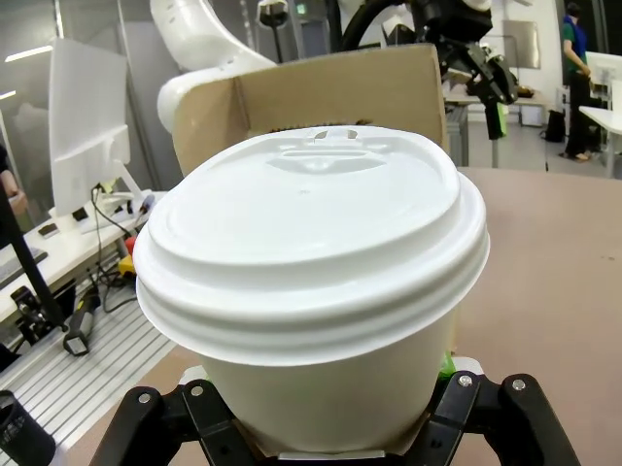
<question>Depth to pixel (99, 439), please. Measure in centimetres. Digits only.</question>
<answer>22.4</answer>
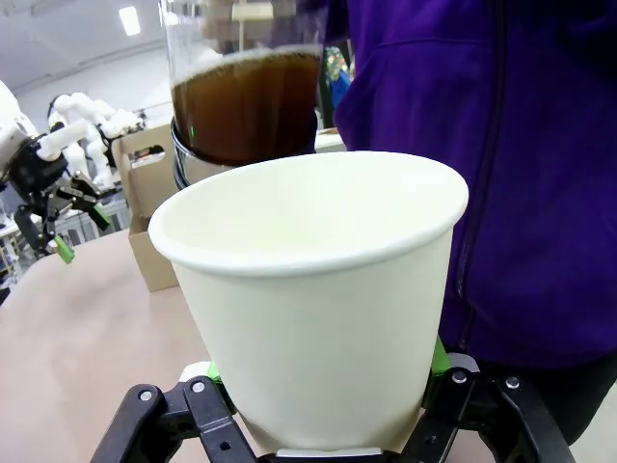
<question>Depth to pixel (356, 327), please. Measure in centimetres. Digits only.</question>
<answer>6.6</answer>
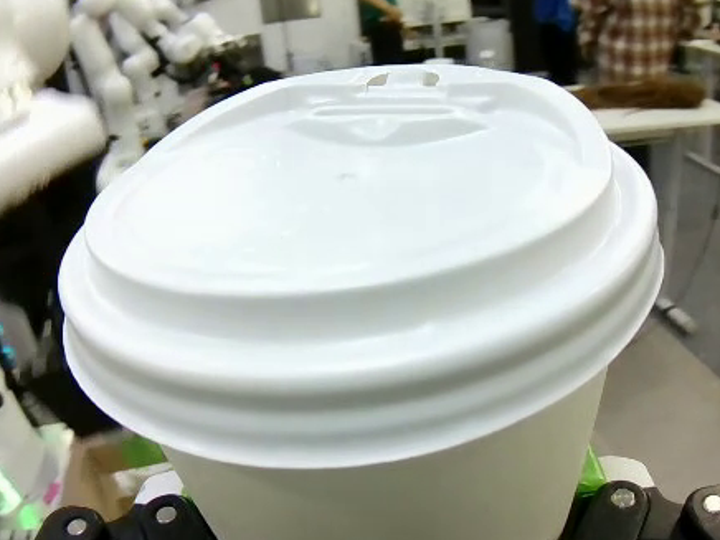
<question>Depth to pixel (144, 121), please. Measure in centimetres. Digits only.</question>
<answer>259.9</answer>
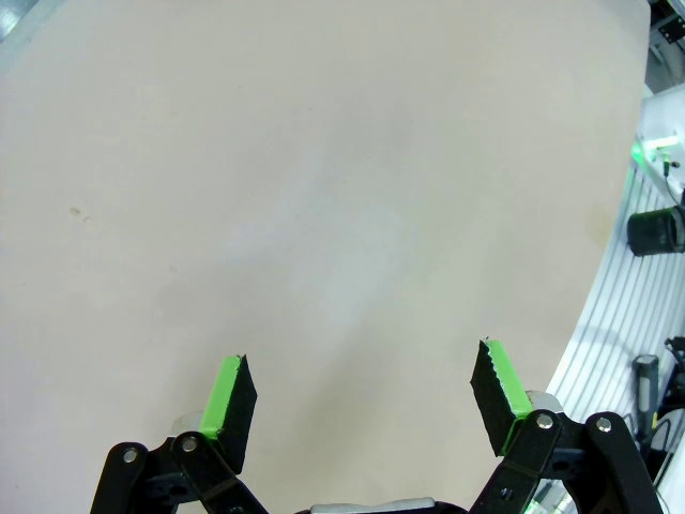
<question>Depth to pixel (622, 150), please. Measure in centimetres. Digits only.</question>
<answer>38.9</answer>
